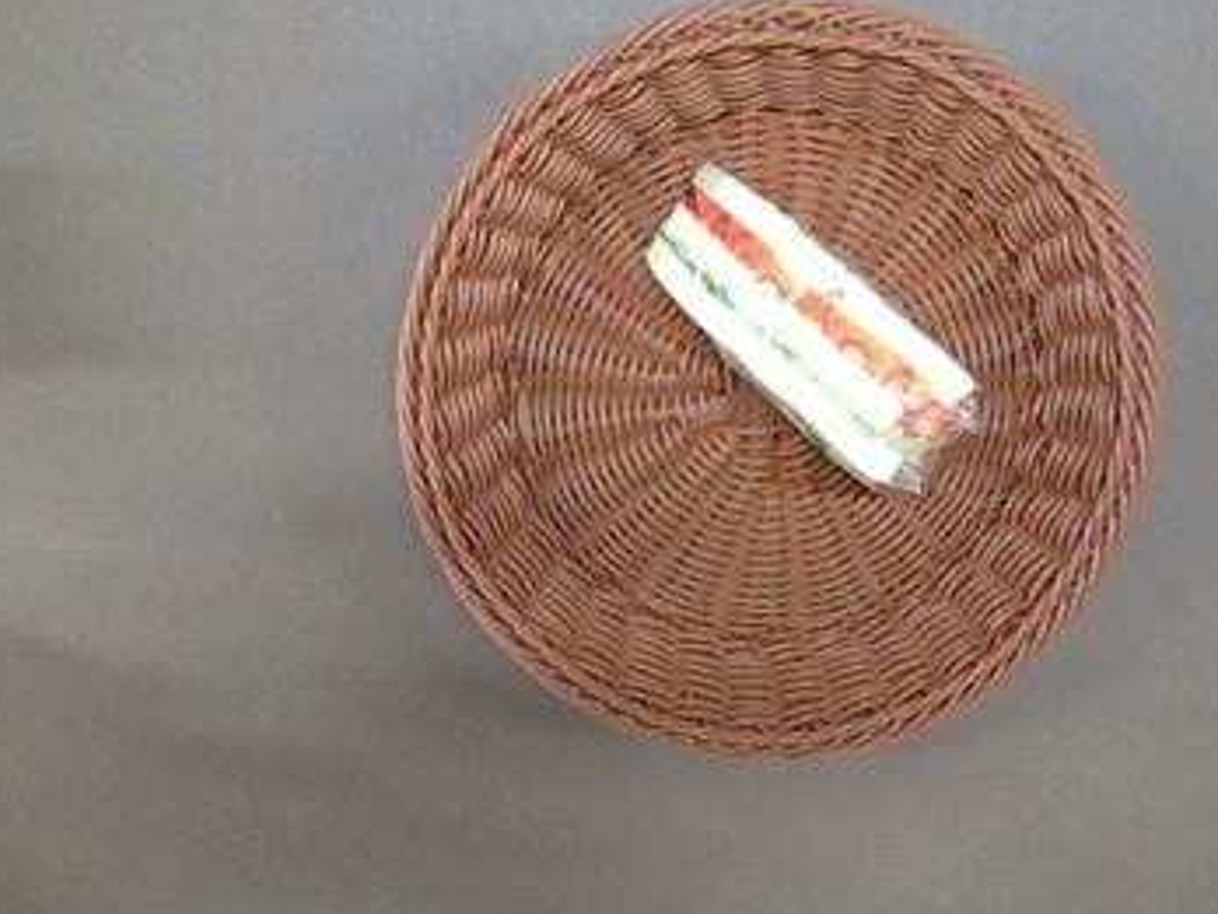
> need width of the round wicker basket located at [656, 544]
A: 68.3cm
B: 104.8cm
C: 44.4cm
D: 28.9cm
D: 28.9cm
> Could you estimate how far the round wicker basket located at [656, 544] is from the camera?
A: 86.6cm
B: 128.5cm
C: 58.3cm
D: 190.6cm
C: 58.3cm
